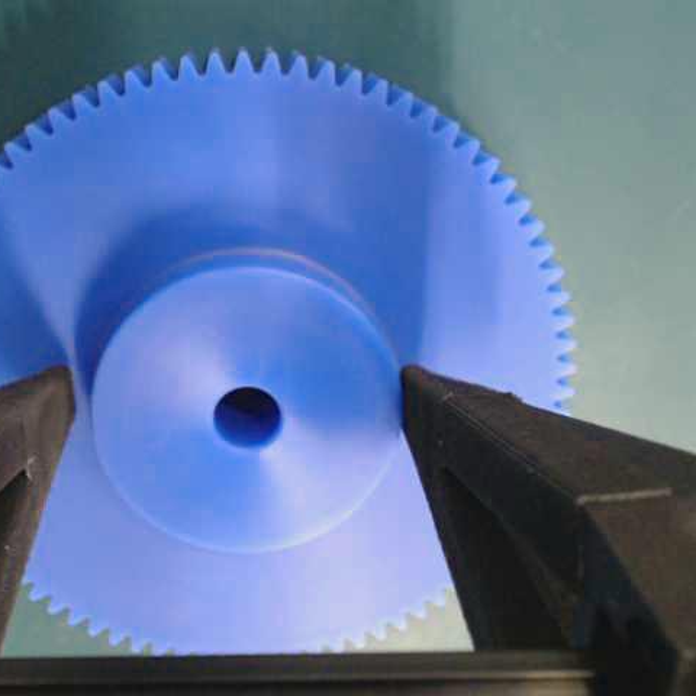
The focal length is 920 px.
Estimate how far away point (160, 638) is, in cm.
18.8
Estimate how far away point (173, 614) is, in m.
0.185
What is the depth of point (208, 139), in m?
0.158
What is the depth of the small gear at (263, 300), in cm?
17.7
